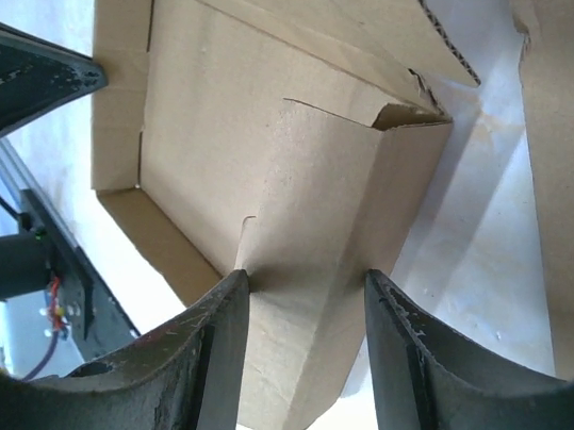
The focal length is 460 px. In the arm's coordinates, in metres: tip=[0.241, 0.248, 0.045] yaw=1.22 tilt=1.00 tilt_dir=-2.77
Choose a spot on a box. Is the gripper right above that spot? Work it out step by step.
Box: at (245, 88)
Where the gripper would land: (307, 278)
Gap right in the picture: about -0.073 m
Gap up in the picture: about 0.066 m
Picture right, in the arm's axes = (cos(yaw), sin(yaw)) = (cos(1.22), sin(1.22)) = (0.344, 0.939)
Picture up, in the arm's axes = (-sin(yaw), cos(yaw)) = (-0.939, 0.344)
Move = gap right * picture right + gap up * picture up = -0.073 * (0.344, 0.939) + 0.066 * (-0.939, 0.344) = (-0.087, -0.046) m
Target = tip + move = (0.241, 0.248) + (-0.087, -0.046) = (0.154, 0.202) m
Distance to move = sqrt((-0.087)^2 + (-0.046)^2) = 0.098 m
Lined up (within 0.02 m)? 0.098 >= 0.02, so no
